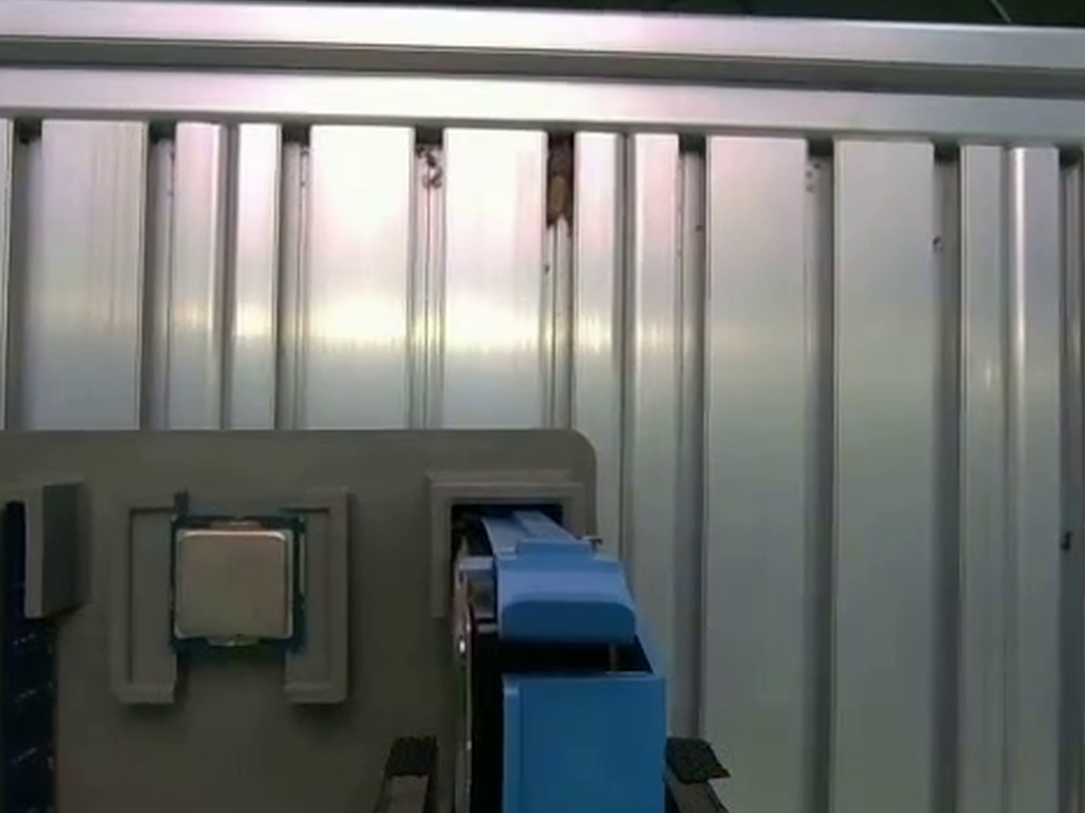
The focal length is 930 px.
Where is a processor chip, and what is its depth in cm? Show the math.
Location: (233, 581)
Opposite edges: (234, 521), (234, 644)
Size in the image = 644 − 521 = 123 px
True size ≈ 3.4 cm
Distance from the camera = focal length × true size ÷ size in the image = 930 × 3.4 ÷ 123 = 25.7 cm
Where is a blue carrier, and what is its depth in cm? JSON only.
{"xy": [575, 763], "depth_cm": 11.5}
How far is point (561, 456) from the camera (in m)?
0.269
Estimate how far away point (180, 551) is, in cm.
25.2
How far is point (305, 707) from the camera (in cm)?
26.2
